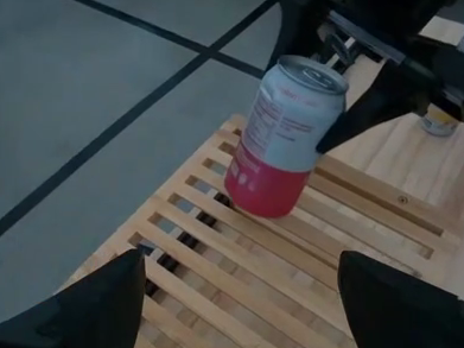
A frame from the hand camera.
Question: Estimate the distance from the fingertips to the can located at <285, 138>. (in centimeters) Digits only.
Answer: 18.5

